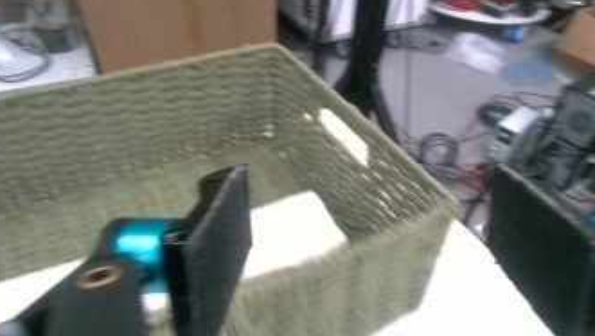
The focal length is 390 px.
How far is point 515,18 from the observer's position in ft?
7.682

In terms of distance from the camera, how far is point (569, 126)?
1254mm

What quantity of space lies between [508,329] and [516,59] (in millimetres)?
2344

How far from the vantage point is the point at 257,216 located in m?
0.356

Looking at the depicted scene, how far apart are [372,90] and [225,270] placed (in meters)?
1.244

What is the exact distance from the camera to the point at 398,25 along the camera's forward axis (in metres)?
2.186

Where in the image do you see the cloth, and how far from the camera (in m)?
(295, 223), 0.342 m

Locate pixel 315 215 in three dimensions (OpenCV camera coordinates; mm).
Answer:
(17, 41, 344)

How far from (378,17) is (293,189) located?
91.6cm

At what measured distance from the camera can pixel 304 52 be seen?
82.70 inches

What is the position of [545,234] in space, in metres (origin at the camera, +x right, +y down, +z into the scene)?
(0.050, 0.013, 0.075)

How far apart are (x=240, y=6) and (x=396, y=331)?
1.661 meters

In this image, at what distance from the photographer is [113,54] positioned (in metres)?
1.655

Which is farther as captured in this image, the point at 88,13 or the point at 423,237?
the point at 88,13

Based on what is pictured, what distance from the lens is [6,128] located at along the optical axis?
326 mm

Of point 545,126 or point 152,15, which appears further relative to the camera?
point 152,15

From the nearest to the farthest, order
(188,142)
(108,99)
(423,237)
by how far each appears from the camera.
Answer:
1. (423,237)
2. (108,99)
3. (188,142)

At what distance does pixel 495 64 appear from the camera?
2143 millimetres

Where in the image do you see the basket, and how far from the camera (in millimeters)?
(128, 142), 386 millimeters
